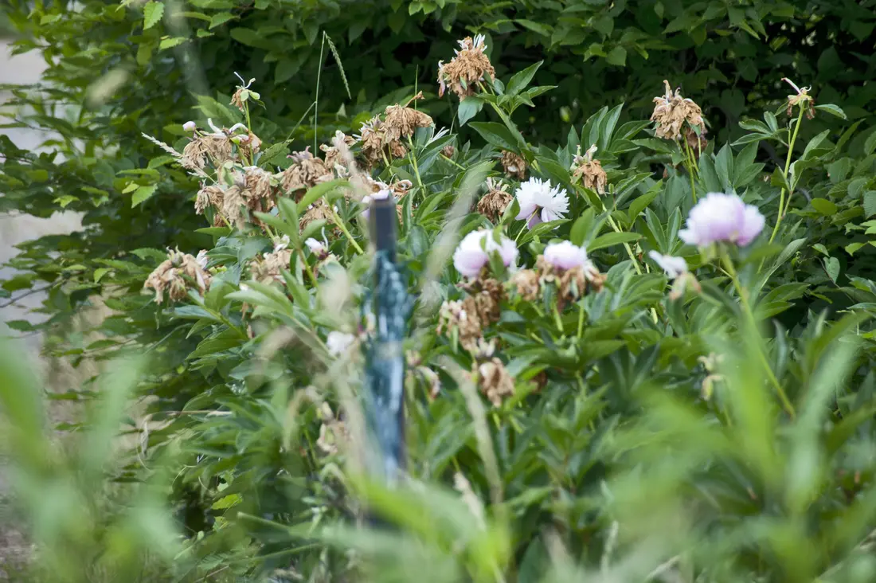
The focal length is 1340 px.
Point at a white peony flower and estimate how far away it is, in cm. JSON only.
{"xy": [541, 201], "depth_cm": 197.4}
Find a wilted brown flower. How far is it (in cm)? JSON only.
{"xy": [569, 279], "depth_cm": 152.2}
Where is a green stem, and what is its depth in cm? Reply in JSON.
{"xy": [754, 328], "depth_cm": 146.1}
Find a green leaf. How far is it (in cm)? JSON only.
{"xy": [612, 240], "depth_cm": 169.3}
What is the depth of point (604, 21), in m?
2.673
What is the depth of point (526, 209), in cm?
198.8
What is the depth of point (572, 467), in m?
1.463
